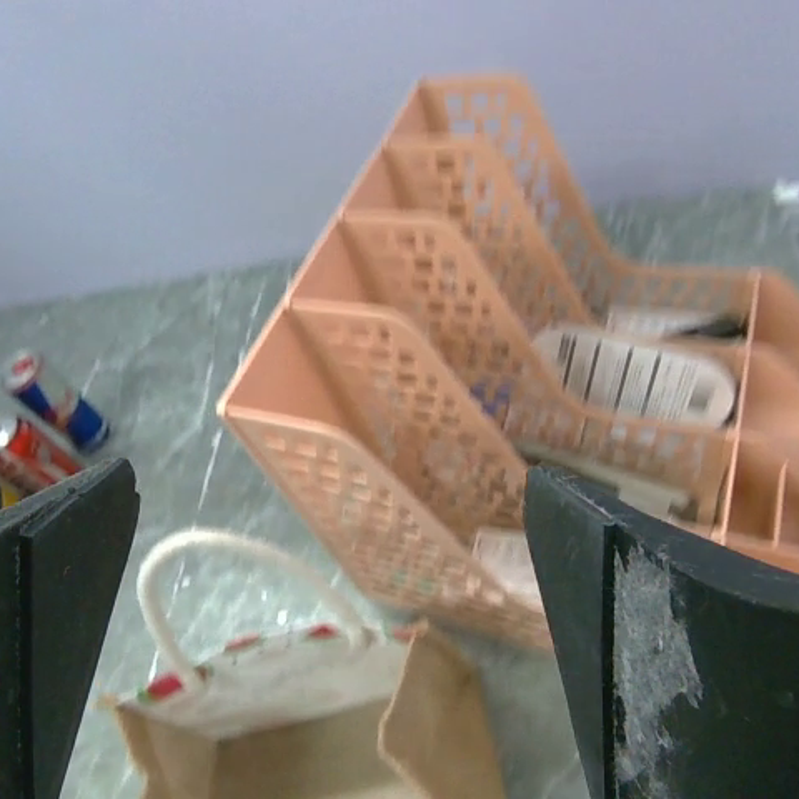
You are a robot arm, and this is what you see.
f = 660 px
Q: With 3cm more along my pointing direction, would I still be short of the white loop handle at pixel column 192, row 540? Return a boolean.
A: true
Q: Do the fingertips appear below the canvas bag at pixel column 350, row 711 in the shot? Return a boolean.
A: false
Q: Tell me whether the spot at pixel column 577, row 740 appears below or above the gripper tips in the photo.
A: below
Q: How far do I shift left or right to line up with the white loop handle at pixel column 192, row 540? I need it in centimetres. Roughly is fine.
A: 8cm to the left
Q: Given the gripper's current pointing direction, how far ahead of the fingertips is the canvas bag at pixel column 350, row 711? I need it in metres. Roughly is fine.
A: 0.04m
